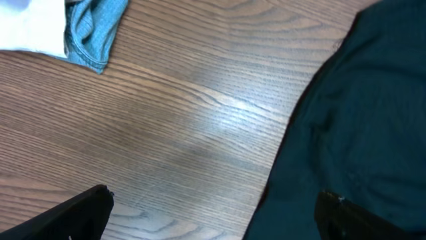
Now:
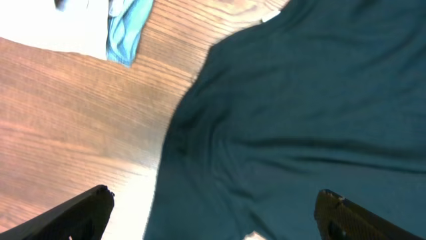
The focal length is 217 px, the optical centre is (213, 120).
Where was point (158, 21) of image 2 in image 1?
[138, 19]
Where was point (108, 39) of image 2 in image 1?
[67, 30]
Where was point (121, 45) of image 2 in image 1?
[88, 41]
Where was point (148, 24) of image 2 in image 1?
[125, 22]
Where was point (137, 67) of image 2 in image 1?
[112, 74]
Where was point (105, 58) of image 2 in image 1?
[65, 56]
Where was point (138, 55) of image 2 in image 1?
[112, 59]
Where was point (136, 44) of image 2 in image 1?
[109, 43]
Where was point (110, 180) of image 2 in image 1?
hidden
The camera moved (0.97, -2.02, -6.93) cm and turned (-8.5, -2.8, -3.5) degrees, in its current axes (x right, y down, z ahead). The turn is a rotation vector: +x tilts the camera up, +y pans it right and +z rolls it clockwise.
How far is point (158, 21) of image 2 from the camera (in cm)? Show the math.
In image 1: (138, 19)
Lens distortion: small
With the camera's turn undone = (138, 19) rotated by (8.5, 2.8, 3.5) degrees = (151, -26)
Disparity in y = -26 - 21 = -47 px
Pixels from centre = -26 - 120 = -146 px
Depth = (focal length * move down - pixels from centre * move ahead) / disparity = (217 * (-2.02) - (-146) * (-6.93)) / (-47) = (-438.34 - 1011.78) / (-47) = -1450.12 / (-47) = 30.9 cm
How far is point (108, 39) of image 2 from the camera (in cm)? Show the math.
In image 1: (67, 30)
Lens distortion: small
With the camera's turn undone = (67, 30) rotated by (8.5, 2.8, 3.5) degrees = (78, -16)
Disparity in y = -16 - 39 = -55 px
Pixels from centre = -16 - 120 = -136 px
Depth = (focal length * move down - pixels from centre * move ahead) / disparity = (217 * (-2.02) - (-136) * (-6.93)) / (-55) = (-438.34 - 942.48) / (-55) = -1380.82 / (-55) = 25.1 cm
